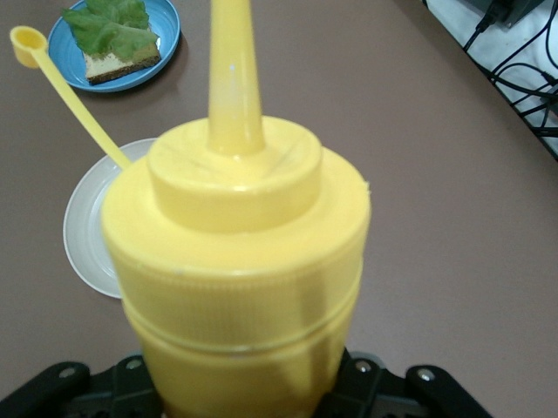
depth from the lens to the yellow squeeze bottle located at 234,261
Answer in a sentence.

The picture puts the yellow squeeze bottle located at 234,261 at a depth of 62 millimeters.

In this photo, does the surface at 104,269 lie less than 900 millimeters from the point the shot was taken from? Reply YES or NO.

YES

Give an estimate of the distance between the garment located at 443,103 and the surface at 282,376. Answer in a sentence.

I can't see the garment here.

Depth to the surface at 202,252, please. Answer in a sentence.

The distance from the camera to the surface at 202,252 comes out to 63 millimeters.

